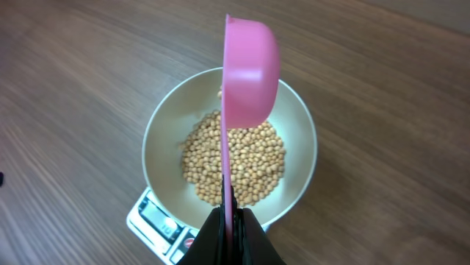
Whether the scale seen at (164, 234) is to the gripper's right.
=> No.
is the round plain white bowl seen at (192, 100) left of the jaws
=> Yes.
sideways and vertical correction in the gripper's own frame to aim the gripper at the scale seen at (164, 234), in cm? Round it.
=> The sideways and vertical offset from the gripper's axis to the scale seen at (164, 234) is 8 cm left and 16 cm down.
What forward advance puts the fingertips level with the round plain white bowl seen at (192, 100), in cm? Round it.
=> The round plain white bowl seen at (192, 100): 20 cm.
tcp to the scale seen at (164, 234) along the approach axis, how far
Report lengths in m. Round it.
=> It's 0.14 m.
